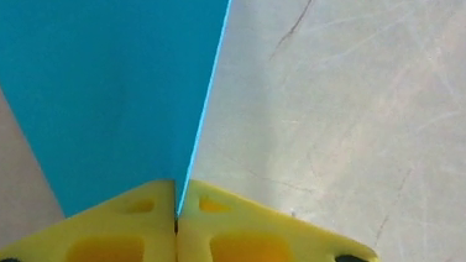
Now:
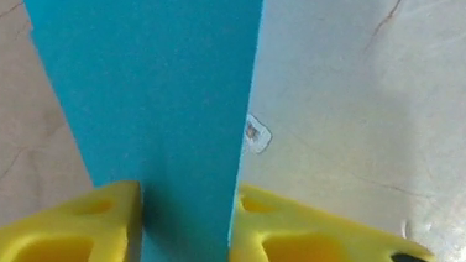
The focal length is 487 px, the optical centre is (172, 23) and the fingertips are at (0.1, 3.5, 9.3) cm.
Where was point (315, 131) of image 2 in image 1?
[222, 132]
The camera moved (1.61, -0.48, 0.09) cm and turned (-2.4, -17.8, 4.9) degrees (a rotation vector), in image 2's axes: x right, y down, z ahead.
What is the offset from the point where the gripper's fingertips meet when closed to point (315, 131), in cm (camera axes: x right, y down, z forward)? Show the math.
Same point in image 1: (222, 132)
Lens distortion: small
With the camera's turn undone = (222, 132) rotated by (2.4, 17.8, -4.9) degrees = (393, 107)
Shift in x = 393 - 315 = 78 px
Pixels from centre = 393 - 172 = 221 px
Depth = (focal length × move right - pixels from centre × move ahead) / shift = (487 × 1.61 - 221 × 0.09) / 78 = (784.07 - 19.89) / 78 = 764.18 / 78 = 9.8 cm
Right of the camera = (x - centre x) × depth / focal length = (315 - 172) × 9.8 / 487 = 2.9 cm
Down from the camera = (y - centre y) × depth / focal length = (131 - 23) × 9.8 / 487 = 2.2 cm
From the fingertips = (right, down, depth) - fingertips = (2.9, 2.2, 9.8) - (0.1, 3.5, 9.3) = (2.8, -1.3, 0.5) cm
If I closed now, would that point be between the fingertips? maybe
